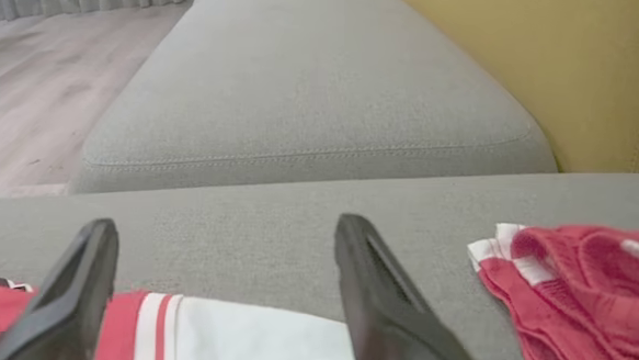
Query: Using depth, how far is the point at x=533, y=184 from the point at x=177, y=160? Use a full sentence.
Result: Measured point to point, the point at x=533, y=184 and the point at x=177, y=160 are 346 mm apart.
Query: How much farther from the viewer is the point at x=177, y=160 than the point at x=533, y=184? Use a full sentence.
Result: Compared with the point at x=533, y=184, the point at x=177, y=160 is farther from the lens by 130 mm.
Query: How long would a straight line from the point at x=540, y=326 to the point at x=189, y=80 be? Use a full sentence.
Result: Measured in 3D, the distance from the point at x=540, y=326 to the point at x=189, y=80 is 579 mm.
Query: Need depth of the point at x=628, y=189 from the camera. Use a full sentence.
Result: In camera coordinates, the point at x=628, y=189 has a depth of 446 mm.
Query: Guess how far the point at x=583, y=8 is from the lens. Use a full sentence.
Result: In this image, the depth of the point at x=583, y=8 is roughly 609 mm.
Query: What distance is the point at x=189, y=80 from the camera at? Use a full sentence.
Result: By my estimate, the point at x=189, y=80 is 732 mm from the camera.
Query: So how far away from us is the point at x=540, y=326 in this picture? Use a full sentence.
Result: Looking through the camera, the point at x=540, y=326 is about 269 mm away.
